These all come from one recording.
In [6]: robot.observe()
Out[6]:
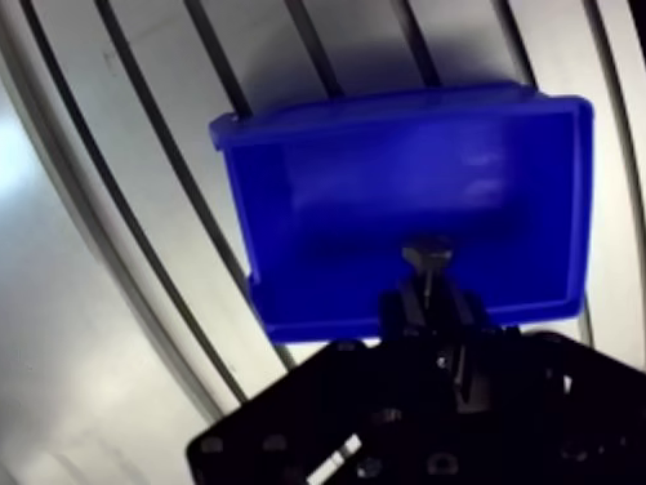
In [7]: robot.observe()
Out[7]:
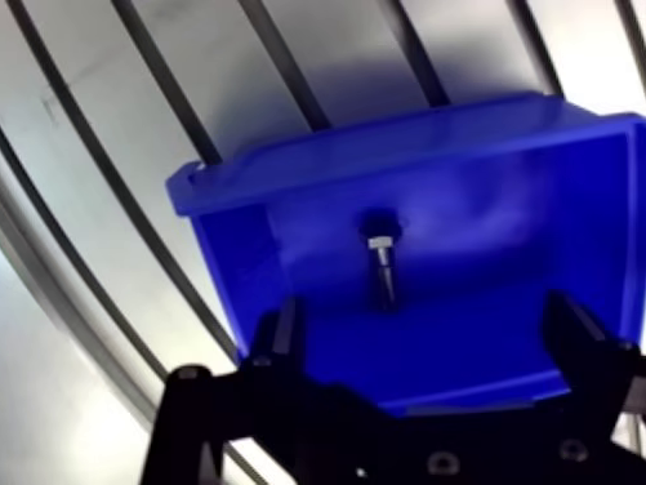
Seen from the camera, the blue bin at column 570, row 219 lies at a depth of 19.7 cm.
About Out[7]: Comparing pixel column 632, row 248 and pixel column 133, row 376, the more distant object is pixel column 133, row 376.
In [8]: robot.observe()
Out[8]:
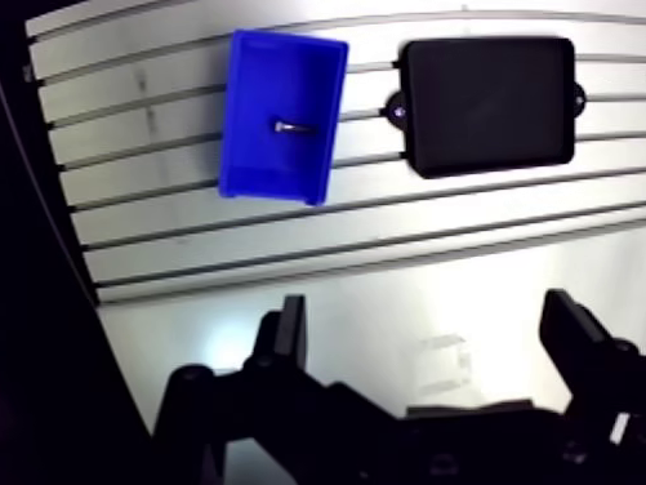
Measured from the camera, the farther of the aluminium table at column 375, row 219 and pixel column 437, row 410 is pixel column 437, row 410.
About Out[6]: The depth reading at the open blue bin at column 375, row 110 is 20.2 cm.
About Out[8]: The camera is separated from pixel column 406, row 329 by 61.0 cm.
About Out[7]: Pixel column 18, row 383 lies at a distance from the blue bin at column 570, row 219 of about 33.9 cm.
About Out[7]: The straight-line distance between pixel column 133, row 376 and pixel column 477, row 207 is 21.8 cm.
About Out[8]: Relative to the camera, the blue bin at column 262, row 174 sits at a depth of 51.4 cm.
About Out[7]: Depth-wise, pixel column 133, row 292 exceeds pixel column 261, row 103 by 4.5 cm.
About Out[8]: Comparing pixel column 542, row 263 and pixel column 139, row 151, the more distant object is pixel column 542, row 263.
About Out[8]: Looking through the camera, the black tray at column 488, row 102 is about 50.5 cm away.
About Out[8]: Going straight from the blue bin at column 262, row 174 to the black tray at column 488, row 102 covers 25.7 cm.
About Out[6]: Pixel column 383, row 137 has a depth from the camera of 25.8 cm.
